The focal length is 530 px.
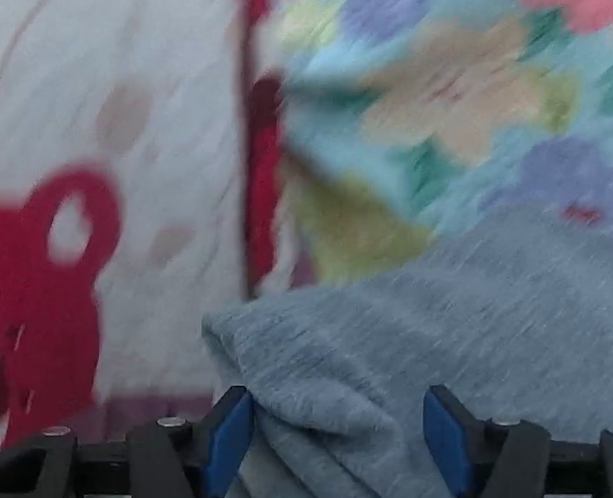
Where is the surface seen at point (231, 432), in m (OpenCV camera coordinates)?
(-0.017, 0.040, 0.111)

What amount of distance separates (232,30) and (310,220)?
0.191 m

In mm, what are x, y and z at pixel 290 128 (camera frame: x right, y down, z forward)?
(-15, -105, 453)

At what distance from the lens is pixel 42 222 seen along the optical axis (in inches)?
11.47

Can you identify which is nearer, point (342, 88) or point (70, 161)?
point (70, 161)

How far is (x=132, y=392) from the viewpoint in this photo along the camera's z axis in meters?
0.379

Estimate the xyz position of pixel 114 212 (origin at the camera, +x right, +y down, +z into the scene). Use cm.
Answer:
(-12.4, -2.5, 32.9)

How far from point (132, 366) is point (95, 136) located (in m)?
0.171

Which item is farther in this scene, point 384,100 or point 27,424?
point 384,100

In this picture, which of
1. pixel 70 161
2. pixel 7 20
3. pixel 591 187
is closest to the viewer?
pixel 7 20

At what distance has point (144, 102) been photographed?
1.062 ft

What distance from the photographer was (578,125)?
1.262ft

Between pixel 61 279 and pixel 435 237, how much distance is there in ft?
0.977

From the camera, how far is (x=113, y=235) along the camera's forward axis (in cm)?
33.4

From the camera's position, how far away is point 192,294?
40.1cm

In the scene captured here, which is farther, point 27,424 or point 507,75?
point 507,75

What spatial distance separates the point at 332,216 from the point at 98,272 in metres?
0.219

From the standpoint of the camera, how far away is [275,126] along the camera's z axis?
0.416 m

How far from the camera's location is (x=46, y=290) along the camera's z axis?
30.4cm

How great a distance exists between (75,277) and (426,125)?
30.3 cm

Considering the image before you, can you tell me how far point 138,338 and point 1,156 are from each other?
0.556 feet

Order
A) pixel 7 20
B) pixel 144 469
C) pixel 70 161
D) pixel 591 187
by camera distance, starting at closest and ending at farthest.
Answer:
1. pixel 144 469
2. pixel 7 20
3. pixel 70 161
4. pixel 591 187

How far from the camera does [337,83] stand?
1.437 feet
